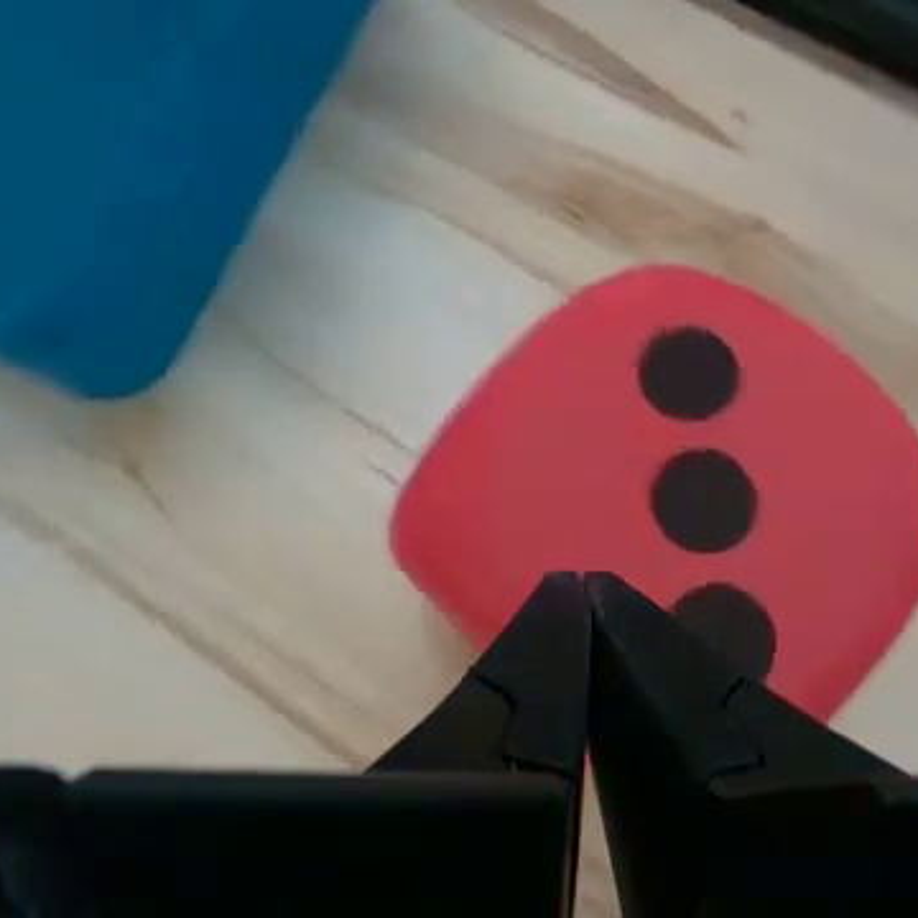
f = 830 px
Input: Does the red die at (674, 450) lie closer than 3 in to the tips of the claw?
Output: yes
